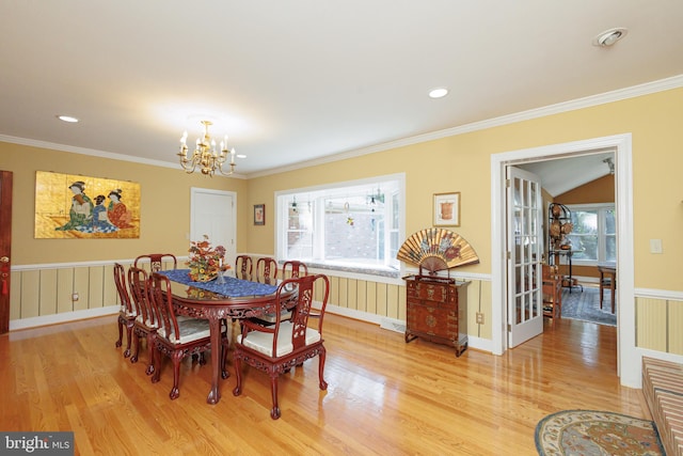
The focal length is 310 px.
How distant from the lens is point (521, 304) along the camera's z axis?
11.3 ft

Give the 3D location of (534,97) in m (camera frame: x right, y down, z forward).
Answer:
(1.65, -1.11, 2.64)

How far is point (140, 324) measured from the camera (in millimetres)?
2734

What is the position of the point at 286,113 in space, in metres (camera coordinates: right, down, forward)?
(-0.54, -1.12, 3.03)

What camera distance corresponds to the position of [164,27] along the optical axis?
174 centimetres

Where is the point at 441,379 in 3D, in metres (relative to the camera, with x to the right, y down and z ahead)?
(0.85, 1.29, 2.62)

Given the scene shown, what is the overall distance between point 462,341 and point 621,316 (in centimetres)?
132

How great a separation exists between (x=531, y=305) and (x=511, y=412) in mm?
1881

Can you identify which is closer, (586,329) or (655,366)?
(655,366)

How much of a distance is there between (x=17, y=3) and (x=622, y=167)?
161 inches

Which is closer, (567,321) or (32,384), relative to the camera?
(32,384)

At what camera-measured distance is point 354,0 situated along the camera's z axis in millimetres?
1542

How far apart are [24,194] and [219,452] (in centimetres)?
428

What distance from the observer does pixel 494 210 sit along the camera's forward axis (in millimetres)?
3164

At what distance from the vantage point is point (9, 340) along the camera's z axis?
3.48 metres

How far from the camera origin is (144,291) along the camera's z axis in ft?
8.40

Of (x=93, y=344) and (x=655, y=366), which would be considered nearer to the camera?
(x=655, y=366)

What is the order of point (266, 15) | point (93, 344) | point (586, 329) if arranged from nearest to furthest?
point (266, 15) < point (93, 344) < point (586, 329)

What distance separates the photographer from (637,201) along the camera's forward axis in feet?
8.08

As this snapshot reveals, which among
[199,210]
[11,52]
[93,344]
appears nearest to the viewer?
[11,52]

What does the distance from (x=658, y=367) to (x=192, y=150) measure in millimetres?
5338

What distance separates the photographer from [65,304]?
13.7 feet

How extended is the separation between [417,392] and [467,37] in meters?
2.49
